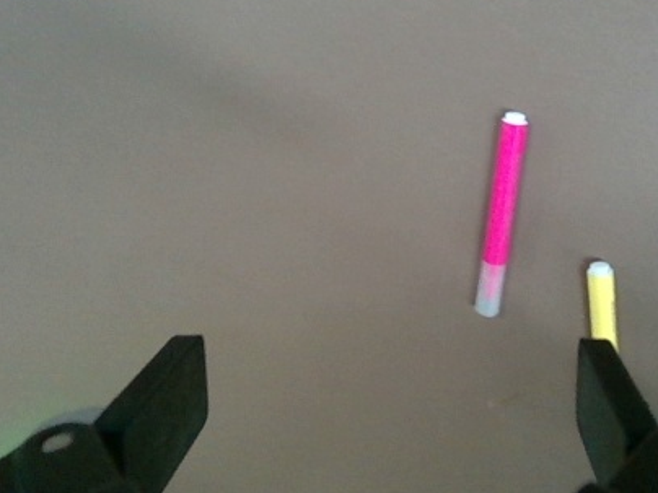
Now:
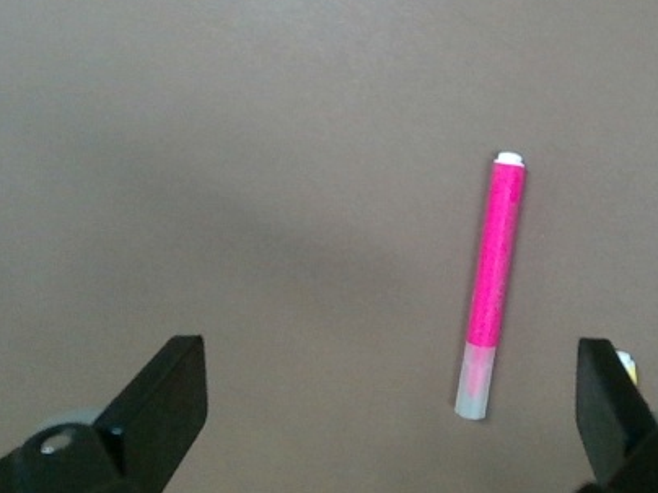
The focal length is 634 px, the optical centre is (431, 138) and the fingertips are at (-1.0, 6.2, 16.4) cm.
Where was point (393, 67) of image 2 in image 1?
[409, 36]
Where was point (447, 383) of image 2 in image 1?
[467, 288]
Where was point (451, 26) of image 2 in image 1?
out of view
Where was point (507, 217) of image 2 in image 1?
[514, 167]
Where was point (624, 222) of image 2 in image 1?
[608, 162]
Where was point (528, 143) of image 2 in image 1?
[529, 101]
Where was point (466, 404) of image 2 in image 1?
[484, 305]
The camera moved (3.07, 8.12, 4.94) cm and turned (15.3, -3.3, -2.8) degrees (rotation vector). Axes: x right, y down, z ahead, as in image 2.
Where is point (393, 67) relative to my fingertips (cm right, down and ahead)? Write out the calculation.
Same point in image 1: (409, 36)
Lens distortion: small
Corrected for the turn = (409, 36) rotated by (-15.3, 3.3, 2.8) degrees = (447, 206)
Disparity in y = 206 - 67 = 139 px
Pixels from centre = 206 - 138 = 68 px
Depth = (focal length * move down - pixels from centre * move ahead) / disparity = (634 * 8.12 - 68 * 4.94) / 139 = (5148.08 - 335.92) / 139 = 4812.16 / 139 = 34.6 cm
Right of the camera = (x - centre x) * depth / focal length = (393 - 431) * 34.6 / 634 = -2.1 cm
Down from the camera = (y - centre y) * depth / focal length = (67 - 138) * 34.6 / 634 = -3.9 cm
Offset = (right, down, depth) - fingertips = (-2.1, -3.9, 34.6) - (-1.0, 6.2, 16.4) = (-1.1, -10.1, 18.2) cm
Between the fingers? no
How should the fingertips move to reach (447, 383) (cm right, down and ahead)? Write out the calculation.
Same point in image 1: (467, 288)
Lens distortion: small
Corrected for the turn = (467, 288) rotated by (-15.3, 3.3, 2.8) degrees = (497, 488)
Disparity in y = 488 - 383 = 105 px
Pixels from centre = 488 - 138 = 350 px
Depth = (focal length * move down - pixels from centre * move ahead) / disparity = (634 * 8.12 - 350 * 4.94) / 105 = (5148.08 - 1729) / 105 = 3419.08 / 105 = 32.6 cm
Right of the camera = (x - centre x) * depth / focal length = (447 - 431) * 32.6 / 634 = 0.8 cm
Down from the camera = (y - centre y) * depth / focal length = (383 - 138) * 32.6 / 634 = 12.6 cm
Offset = (right, down, depth) - fingertips = (0.8, 12.6, 32.6) - (-1.0, 6.2, 16.4) = (1.8, 6.4, 16.2) cm
Between the fingers? no
